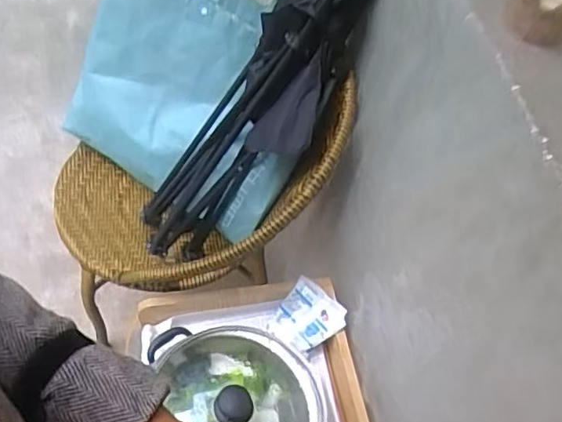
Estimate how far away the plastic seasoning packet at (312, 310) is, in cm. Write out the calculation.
Edge pixels: (326, 293), (288, 345)
Physical size ≈ 11.3 cm
Apparent size = √((326 − 288)² + (345 − 293)²) = 64 px
Focal length ≈ 590 px
Depth = focal length × physical size ÷ apparent size = 590 × 11.3 ÷ 64 = 104.2 cm
